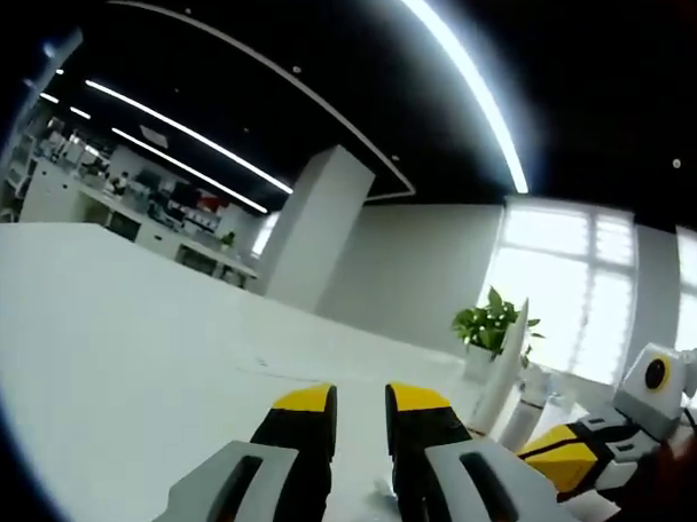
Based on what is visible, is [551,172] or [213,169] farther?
[213,169]

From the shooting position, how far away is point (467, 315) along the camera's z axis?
2.984 feet

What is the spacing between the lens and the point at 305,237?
2.700 metres

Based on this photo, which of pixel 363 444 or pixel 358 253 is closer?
pixel 363 444

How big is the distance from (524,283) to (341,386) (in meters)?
2.423

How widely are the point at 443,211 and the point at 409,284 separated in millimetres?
1101

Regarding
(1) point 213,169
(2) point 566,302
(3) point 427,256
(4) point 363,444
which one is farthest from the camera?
(1) point 213,169

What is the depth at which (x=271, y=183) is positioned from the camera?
4.885 m

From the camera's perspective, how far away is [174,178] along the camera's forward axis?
3.926 meters

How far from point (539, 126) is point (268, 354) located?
256.7 centimetres

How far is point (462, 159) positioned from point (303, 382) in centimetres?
283.3

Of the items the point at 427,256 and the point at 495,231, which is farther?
the point at 427,256

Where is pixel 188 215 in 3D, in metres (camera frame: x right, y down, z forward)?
(-3.240, -0.959, 4.107)

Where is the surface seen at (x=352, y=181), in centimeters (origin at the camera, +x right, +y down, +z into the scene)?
(4.6, -101.0, 297.3)

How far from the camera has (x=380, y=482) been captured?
0.385ft

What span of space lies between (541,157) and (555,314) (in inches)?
62.06

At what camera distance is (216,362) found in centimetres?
21.4

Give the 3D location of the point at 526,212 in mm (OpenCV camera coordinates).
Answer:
(2025, -593, 2202)

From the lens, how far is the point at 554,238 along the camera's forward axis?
1.862 meters

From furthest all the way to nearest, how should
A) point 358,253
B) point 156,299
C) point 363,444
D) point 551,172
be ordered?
point 358,253
point 551,172
point 156,299
point 363,444

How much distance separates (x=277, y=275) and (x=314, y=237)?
60.0cm

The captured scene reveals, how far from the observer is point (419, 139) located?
2.403 meters

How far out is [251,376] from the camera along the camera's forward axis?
226 mm
